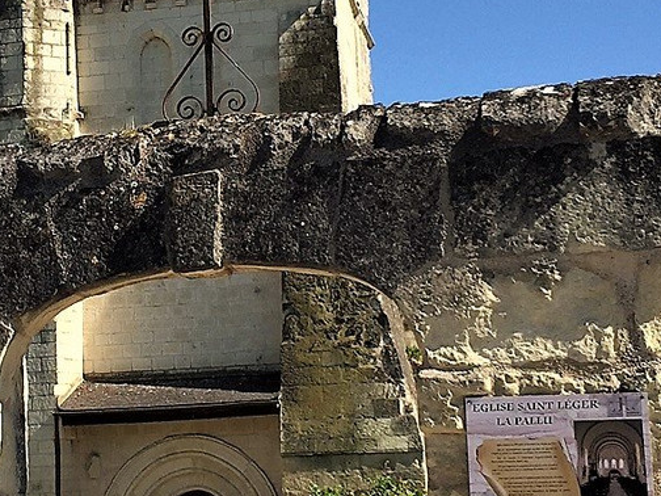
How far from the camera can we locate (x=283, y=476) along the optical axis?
15755 mm

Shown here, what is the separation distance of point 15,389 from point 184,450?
12.1m

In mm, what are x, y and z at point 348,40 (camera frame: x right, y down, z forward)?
(249, -2959, 19380)

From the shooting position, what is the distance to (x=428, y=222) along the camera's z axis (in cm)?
485

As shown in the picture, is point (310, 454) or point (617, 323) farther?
point (310, 454)

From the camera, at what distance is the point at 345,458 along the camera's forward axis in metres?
15.6

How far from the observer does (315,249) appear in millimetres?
4909

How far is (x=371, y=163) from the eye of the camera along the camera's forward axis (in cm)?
491

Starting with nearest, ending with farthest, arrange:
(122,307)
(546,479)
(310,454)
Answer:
(546,479)
(310,454)
(122,307)

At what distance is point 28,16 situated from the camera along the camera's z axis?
18.1 metres

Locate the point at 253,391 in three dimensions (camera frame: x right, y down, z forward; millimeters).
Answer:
(-974, 1818, 17251)

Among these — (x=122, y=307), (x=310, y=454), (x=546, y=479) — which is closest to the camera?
(x=546, y=479)

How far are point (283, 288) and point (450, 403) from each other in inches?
461

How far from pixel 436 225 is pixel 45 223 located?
1473 millimetres

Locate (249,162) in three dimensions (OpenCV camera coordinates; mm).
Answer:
(-298, -318, 5020)

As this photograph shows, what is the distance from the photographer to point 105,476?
17.4 metres

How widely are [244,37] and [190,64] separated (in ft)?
2.98

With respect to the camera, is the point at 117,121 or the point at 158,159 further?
the point at 117,121

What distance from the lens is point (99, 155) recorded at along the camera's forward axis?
515 centimetres

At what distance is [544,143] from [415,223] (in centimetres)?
53

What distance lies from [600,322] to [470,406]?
0.52m

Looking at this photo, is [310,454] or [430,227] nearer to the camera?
[430,227]

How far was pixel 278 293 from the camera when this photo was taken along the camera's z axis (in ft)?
59.4
